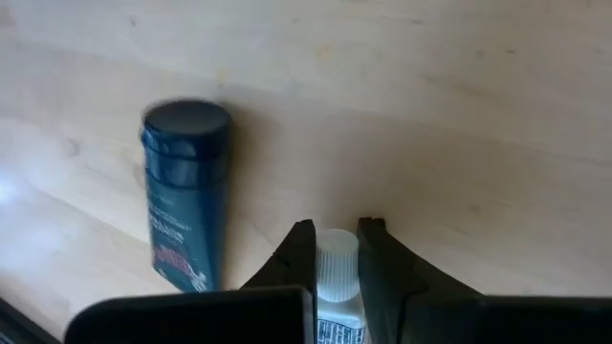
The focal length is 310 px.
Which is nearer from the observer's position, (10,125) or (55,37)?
(55,37)

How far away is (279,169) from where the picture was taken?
114mm

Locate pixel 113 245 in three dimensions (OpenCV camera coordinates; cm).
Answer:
(-11.1, 3.9, 17.4)

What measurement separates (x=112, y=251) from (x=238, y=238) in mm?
96

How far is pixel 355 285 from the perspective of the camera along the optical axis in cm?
9.5

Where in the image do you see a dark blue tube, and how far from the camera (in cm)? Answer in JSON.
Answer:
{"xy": [184, 192], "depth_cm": 11.7}

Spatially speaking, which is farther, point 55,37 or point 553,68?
point 55,37

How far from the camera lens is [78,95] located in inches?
5.82

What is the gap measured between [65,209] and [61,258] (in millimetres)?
44

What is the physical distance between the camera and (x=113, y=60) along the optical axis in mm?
132

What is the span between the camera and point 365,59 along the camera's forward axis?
9.1 cm

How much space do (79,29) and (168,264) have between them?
0.369 feet

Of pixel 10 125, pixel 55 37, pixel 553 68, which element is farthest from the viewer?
pixel 10 125

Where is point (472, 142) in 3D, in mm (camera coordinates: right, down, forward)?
(46, -9, 86)

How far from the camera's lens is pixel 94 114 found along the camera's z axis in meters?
0.147

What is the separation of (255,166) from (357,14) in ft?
0.204

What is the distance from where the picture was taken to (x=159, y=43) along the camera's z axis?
0.119 m

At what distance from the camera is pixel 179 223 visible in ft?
0.416

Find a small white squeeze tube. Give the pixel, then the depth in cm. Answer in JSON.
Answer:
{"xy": [336, 270], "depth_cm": 9.5}
